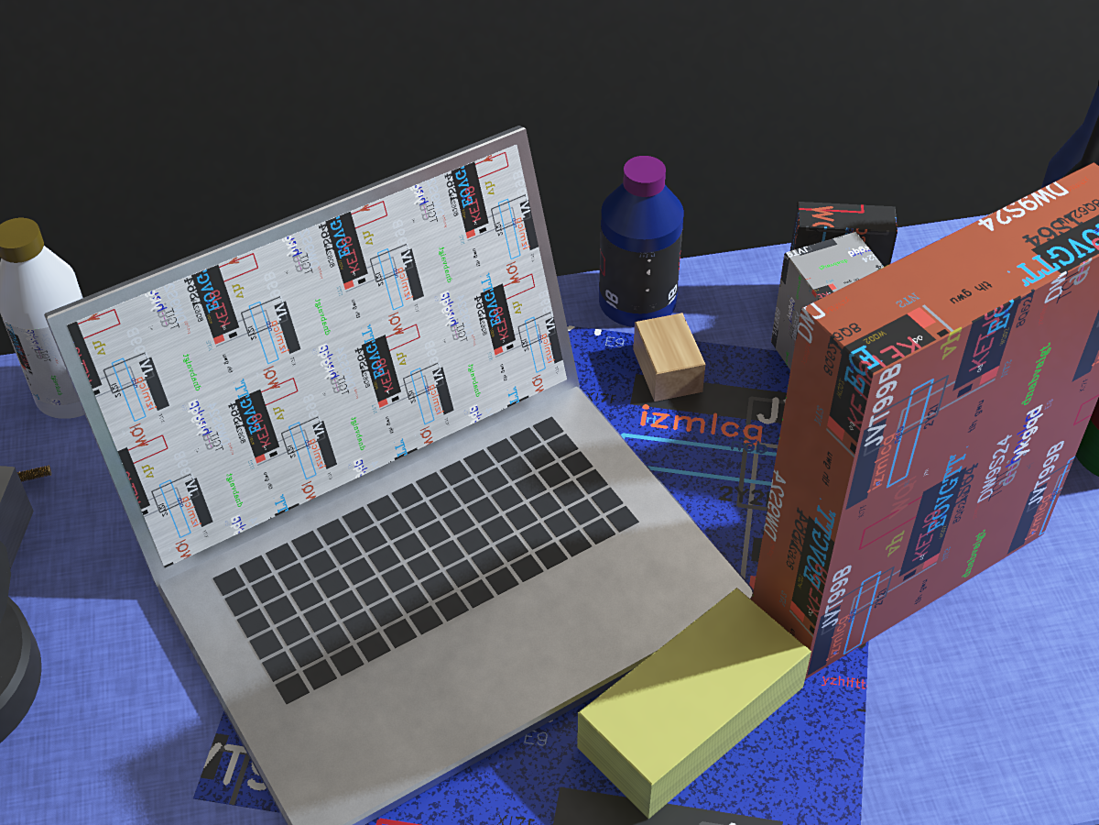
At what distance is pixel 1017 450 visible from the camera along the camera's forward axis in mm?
919

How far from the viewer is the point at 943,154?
63.39 inches

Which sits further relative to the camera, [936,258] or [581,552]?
[581,552]

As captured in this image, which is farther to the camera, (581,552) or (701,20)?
(701,20)

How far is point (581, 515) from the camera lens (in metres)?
1.040

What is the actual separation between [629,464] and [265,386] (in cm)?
25.8

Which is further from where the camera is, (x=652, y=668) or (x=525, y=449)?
(x=525, y=449)

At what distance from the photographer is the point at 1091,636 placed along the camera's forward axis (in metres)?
0.991

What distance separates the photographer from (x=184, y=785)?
3.034 ft

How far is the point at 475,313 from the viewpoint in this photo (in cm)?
105.0

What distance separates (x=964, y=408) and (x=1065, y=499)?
0.881 ft

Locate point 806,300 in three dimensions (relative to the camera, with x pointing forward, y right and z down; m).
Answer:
(1.082, 0.181, -0.079)

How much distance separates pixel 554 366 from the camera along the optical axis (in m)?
1.101

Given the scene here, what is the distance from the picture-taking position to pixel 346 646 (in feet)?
3.194

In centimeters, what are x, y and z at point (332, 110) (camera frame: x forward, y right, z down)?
(141.5, -20.0, -27.8)

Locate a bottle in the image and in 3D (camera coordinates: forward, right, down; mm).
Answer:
[640, 245], at (1111, 66, -121)

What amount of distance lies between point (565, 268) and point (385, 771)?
806mm

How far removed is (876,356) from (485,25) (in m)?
0.729
